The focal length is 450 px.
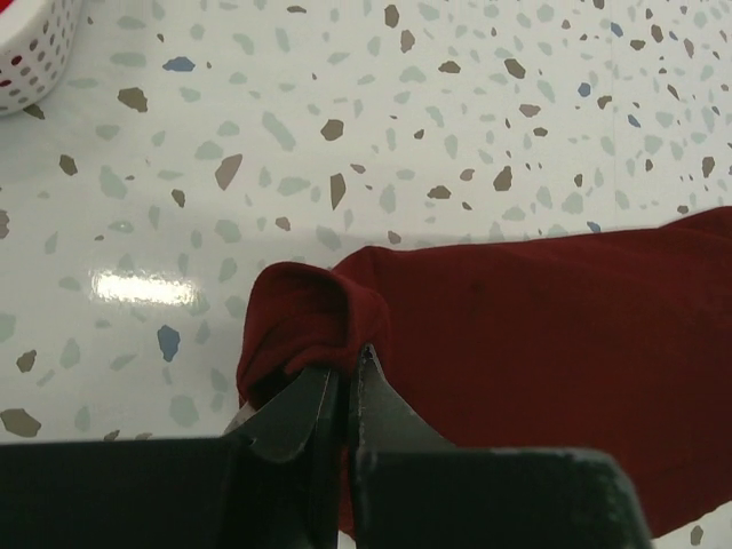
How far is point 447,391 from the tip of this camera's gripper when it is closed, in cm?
16.5

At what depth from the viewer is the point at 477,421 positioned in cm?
29.9

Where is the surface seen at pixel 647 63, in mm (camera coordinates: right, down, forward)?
(262, -205, 420)

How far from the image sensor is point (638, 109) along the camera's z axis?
1.337 ft

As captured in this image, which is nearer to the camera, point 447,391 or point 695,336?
point 447,391

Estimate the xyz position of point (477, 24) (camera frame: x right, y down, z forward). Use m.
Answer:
(0.087, -0.212, 0.370)

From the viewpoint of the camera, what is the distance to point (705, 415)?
0.363 meters

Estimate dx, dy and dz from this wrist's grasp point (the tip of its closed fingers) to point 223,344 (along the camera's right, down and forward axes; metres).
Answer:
(-0.085, 0.017, 0.129)

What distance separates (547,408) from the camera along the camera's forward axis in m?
0.316

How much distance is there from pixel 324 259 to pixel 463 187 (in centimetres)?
12.4

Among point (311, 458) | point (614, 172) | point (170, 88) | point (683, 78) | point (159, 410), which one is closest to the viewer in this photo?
point (311, 458)

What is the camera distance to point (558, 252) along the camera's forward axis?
33.9 centimetres

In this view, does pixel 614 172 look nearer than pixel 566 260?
No

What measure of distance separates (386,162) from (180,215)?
146 mm

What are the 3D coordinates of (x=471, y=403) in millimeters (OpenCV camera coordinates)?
(66, 84, 299)

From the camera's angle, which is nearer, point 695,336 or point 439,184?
point 439,184

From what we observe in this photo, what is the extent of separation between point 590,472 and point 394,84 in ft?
1.139

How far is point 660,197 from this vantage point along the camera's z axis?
15.68 inches

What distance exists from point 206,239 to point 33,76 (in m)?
0.123

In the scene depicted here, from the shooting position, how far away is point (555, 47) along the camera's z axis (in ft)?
1.282

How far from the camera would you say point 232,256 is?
287mm

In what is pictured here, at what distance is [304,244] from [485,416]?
16.9cm

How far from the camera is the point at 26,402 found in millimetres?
244

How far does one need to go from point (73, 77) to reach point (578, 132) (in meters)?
0.380

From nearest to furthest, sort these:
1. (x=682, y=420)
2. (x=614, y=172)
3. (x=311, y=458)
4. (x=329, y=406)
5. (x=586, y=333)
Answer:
(x=311, y=458) < (x=329, y=406) < (x=586, y=333) < (x=682, y=420) < (x=614, y=172)

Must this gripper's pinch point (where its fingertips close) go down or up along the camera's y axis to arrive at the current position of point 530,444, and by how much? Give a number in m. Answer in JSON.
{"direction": "down", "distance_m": 0.092}

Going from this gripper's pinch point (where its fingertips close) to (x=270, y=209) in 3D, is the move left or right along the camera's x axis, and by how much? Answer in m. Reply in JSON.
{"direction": "left", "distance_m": 0.061}
